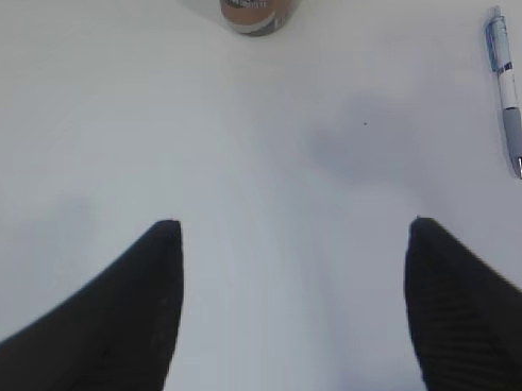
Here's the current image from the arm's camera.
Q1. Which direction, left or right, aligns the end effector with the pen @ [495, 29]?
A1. Right, as far as I can tell.

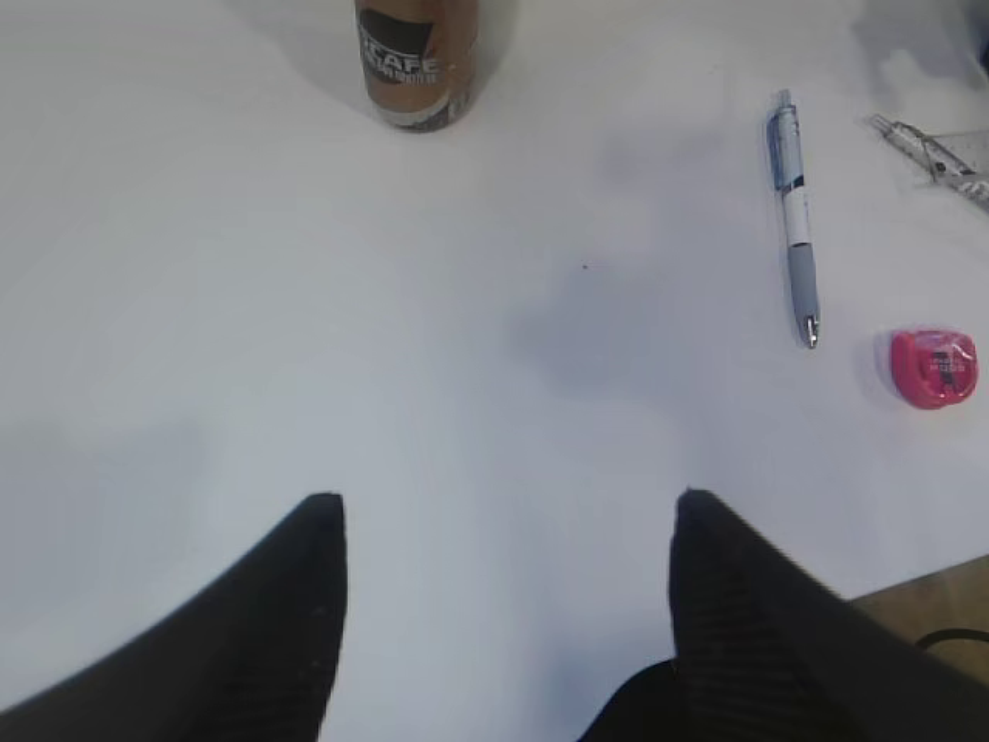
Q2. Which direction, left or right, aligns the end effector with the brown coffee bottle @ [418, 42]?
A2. Left, as far as I can tell.

